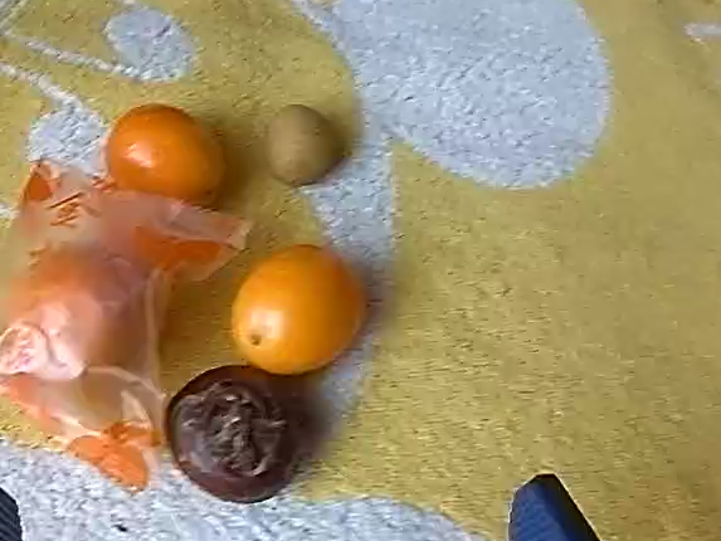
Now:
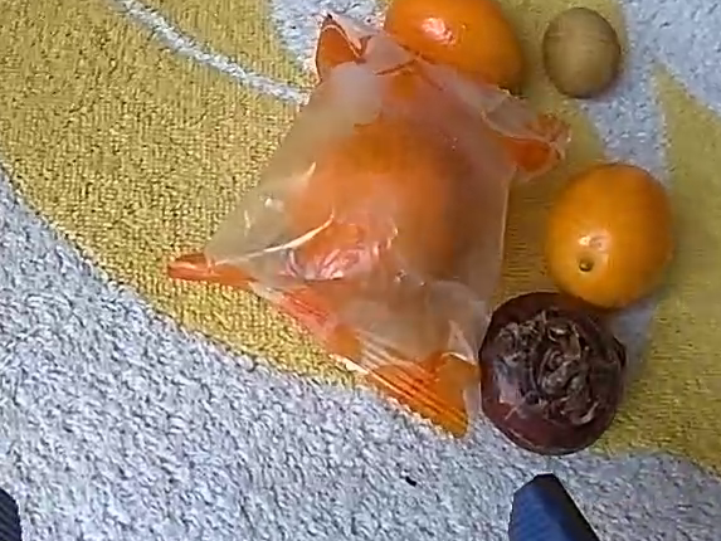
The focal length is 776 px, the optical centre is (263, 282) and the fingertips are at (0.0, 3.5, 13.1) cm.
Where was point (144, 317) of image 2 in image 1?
out of view
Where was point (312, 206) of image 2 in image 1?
[4, 318]
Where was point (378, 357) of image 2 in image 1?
[74, 430]
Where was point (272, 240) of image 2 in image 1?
out of view
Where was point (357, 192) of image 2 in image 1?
[28, 305]
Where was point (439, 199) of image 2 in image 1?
[88, 304]
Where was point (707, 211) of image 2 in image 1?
[438, 271]
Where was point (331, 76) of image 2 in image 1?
[31, 211]
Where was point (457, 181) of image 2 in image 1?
[105, 288]
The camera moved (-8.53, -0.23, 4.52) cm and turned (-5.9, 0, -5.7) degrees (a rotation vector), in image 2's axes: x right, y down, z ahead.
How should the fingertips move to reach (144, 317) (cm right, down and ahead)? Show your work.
Same point in image 1: out of view, so can't triangulate
Depth ≈ 19.1 cm
Right of the camera = (x − centre x) × depth ÷ focal length = (144 − 263) × 19.1 ÷ 776 = -2.9 cm
Down from the camera = (y − centre y) × depth ÷ focal length = (317 − 282) × 19.1 ÷ 776 = 0.9 cm
Offset = (right, down, depth) − fingertips = (-2.9, 0.9, 19.1) − (0.0, 3.5, 13.1) = (-2.9, -2.6, 6.0) cm
Between the fingers? no
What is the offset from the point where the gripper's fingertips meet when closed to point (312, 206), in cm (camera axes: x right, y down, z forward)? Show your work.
Same point in image 1: (4, 318)
Lens distortion: small
Corrected for the turn = (4, 318) rotated by (5.9, 0, 5.7) degrees = (5, 212)
Parallax in x = 5 − 312 = -307 px
Pixels from centre = 5 − 263 = -258 px
Depth = (focal length × move right − pixels from centre × move ahead) ÷ parallax = (776 × (-8.53) − (-258) × 4.52) ÷ (-307) = (-6619.28 − (-1166.16)) ÷ (-307) = -5453.12 ÷ (-307) = 17.8 cm
Right of the camera = (x − centre x) × depth ÷ focal length = (312 − 263) × 17.8 ÷ 776 = 1.1 cm
Down from the camera = (y − centre y) × depth ÷ focal length = (206 − 282) × 17.8 ÷ 776 = -1.7 cm
Offset = (right, down, depth) − fingertips = (1.1, -1.7, 17.8) − (0.0, 3.5, 13.1) = (1.1, -5.2, 4.7) cm
Between the fingers? no
